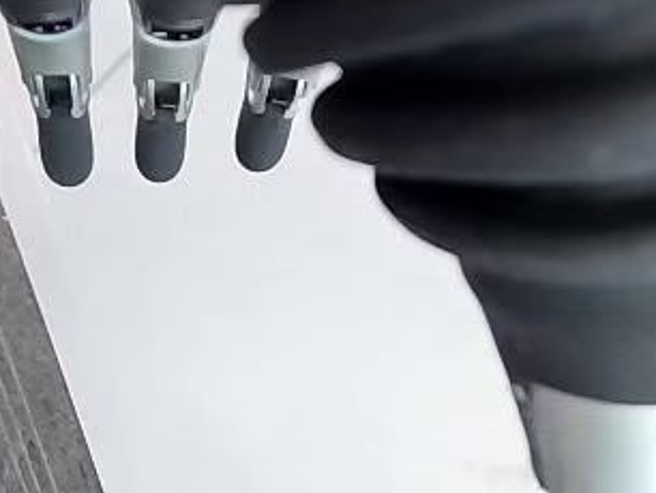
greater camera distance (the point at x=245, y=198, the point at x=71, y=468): the point at x=71, y=468
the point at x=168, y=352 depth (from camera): 58.3cm
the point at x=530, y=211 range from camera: 6.5cm
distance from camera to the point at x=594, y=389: 7.1cm
